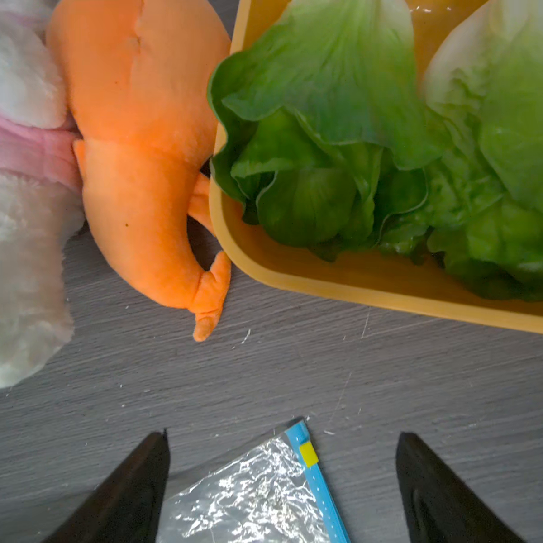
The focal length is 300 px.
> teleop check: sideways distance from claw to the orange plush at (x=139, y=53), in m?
0.085 m to the left
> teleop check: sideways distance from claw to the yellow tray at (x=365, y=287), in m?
0.039 m to the right
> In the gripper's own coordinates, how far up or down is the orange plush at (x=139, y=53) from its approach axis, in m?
0.115 m up
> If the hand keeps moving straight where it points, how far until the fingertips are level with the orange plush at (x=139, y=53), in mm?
138 mm
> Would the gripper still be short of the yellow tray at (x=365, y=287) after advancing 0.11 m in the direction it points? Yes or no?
no
